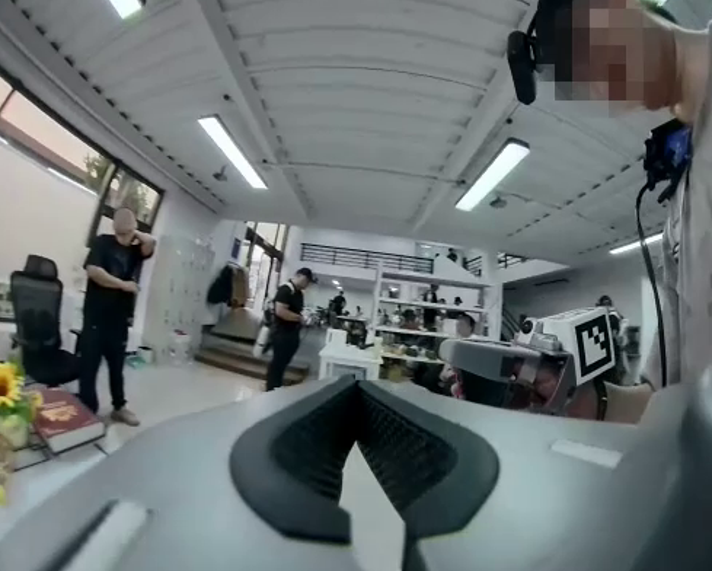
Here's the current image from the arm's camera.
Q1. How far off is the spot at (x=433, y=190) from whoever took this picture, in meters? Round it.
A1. 2.64 m

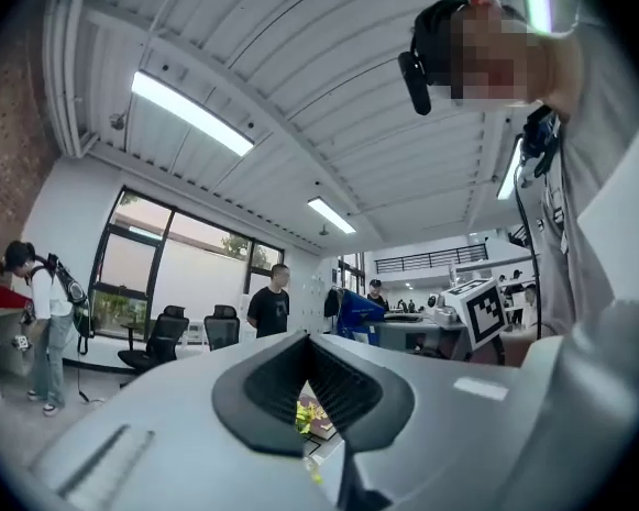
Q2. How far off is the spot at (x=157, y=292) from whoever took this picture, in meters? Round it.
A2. 1.84 m

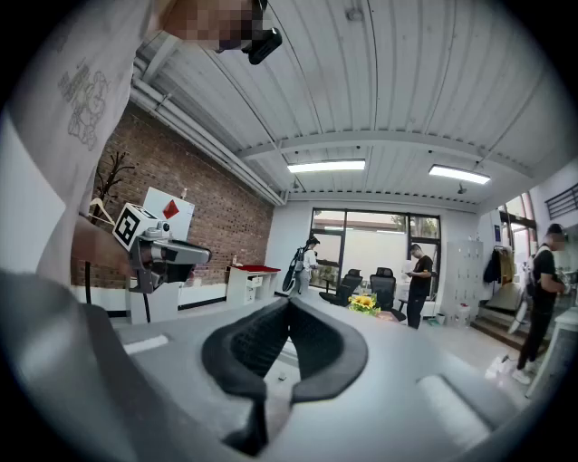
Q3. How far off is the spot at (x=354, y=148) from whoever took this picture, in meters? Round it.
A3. 1.82 m

